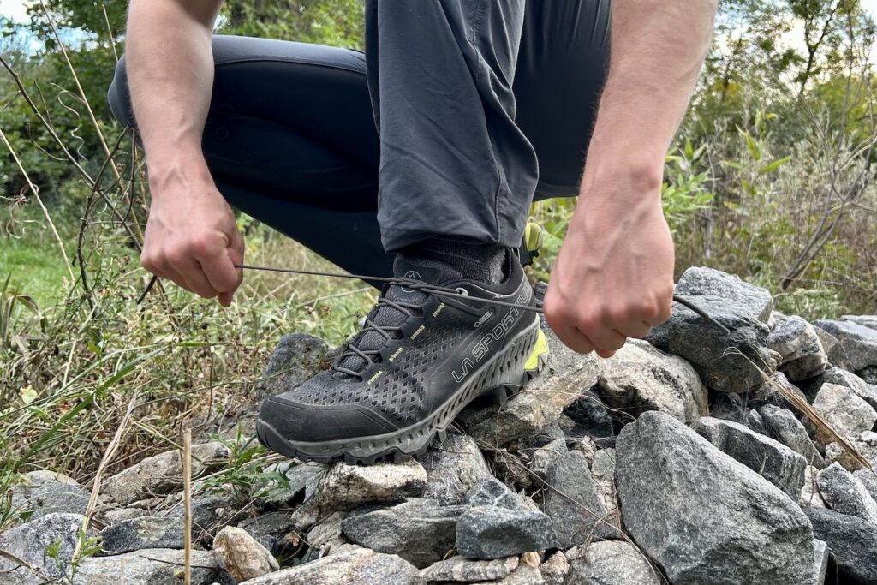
lens-to-rubber outsole distance: 1.09 metres
measured depth of pixel (396, 70): 1.05 metres
viewer distance to the black sock: 1.10 metres
the gray rock seen at (360, 487) distance from lens: 1.04 metres
the rock seen at (536, 398) z distance from camera: 1.18 metres
the black hiking shoe seen at (408, 370) distance from viewpoint: 1.09 metres
pixel (279, 420) distance to camera: 1.05 metres
